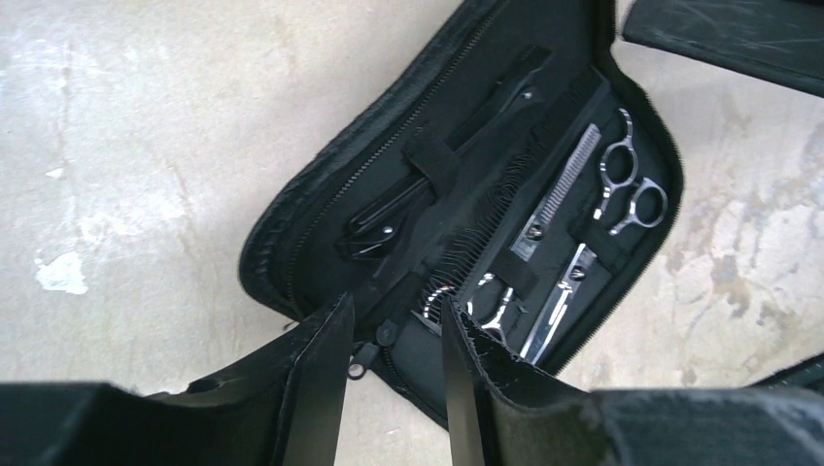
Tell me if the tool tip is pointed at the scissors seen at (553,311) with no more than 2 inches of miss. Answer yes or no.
No.
